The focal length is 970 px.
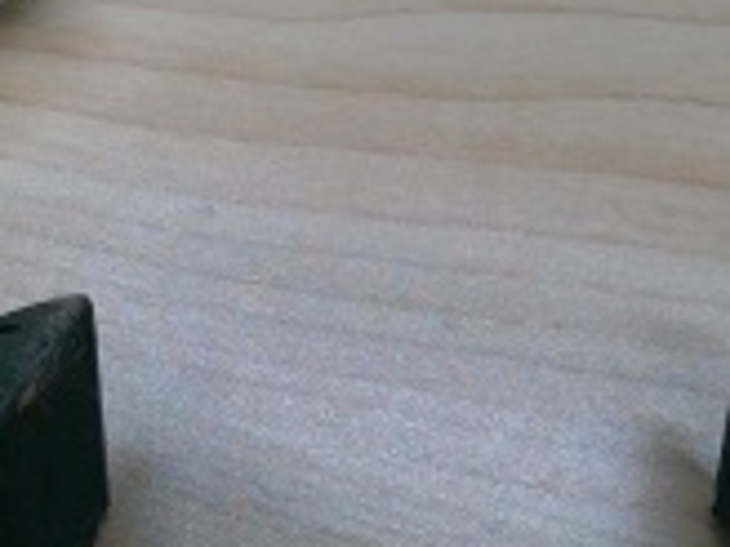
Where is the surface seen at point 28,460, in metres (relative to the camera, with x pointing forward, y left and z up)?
(0.073, 0.026, -0.014)

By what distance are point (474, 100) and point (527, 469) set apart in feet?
0.175

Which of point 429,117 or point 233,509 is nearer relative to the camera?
point 233,509

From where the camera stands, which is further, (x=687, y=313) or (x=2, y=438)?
(x=687, y=313)

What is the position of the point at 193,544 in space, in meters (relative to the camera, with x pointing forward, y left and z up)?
(0.101, 0.018, -0.029)

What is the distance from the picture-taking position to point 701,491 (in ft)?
0.349

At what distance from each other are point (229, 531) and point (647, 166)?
2.84 inches

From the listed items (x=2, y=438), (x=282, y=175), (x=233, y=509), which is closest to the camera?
(x=2, y=438)

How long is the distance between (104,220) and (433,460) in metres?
0.051

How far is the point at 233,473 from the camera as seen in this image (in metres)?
0.105

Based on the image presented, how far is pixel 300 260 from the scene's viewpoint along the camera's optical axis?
120mm

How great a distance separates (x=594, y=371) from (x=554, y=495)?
1.6 cm

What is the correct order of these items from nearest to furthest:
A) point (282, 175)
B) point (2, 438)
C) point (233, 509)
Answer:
point (2, 438) → point (233, 509) → point (282, 175)

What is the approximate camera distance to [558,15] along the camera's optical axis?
0.472 ft

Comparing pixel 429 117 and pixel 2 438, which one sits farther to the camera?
pixel 429 117

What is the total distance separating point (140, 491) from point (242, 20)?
7.1cm

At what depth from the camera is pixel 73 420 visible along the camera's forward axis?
0.082 metres

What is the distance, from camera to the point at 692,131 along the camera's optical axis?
133mm

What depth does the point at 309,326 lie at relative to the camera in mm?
115

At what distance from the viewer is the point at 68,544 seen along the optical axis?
0.264 feet

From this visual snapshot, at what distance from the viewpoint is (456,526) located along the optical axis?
10.3cm

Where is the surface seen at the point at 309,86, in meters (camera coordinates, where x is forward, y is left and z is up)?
(0.135, 0.008, 0.026)

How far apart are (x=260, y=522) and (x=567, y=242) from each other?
52 mm
